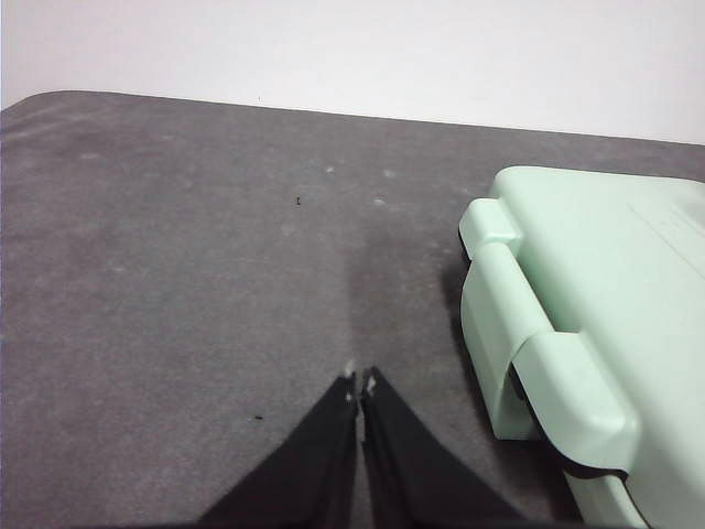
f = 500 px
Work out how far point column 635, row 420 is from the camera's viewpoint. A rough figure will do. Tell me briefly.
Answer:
The scene depth at point column 635, row 420 is 17 centimetres.
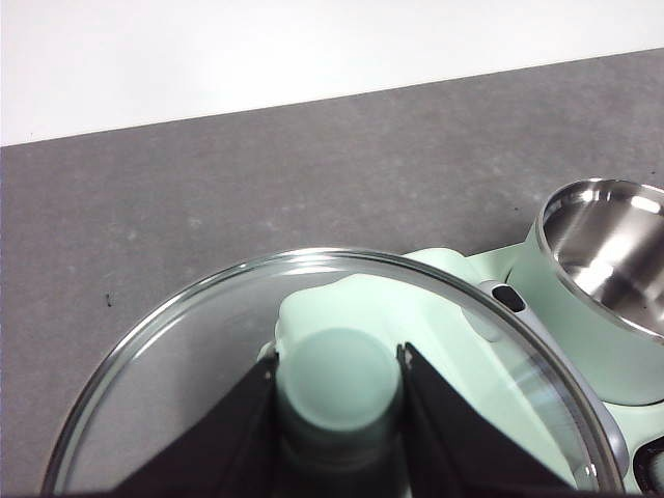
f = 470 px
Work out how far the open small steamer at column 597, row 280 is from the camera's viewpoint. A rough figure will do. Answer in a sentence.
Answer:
The scene depth at the open small steamer at column 597, row 280 is 42 centimetres.
